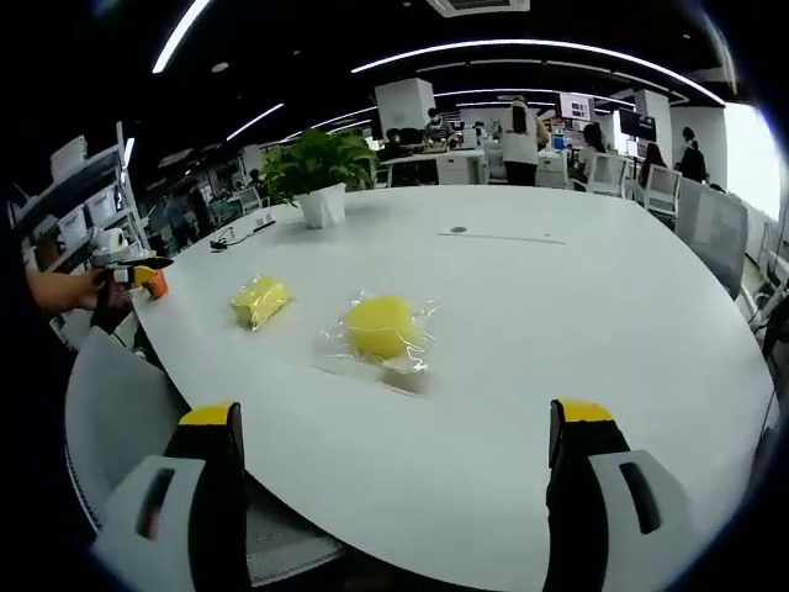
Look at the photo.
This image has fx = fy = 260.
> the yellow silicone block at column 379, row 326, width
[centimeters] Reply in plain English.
The yellow silicone block at column 379, row 326 measures 7.8cm across.
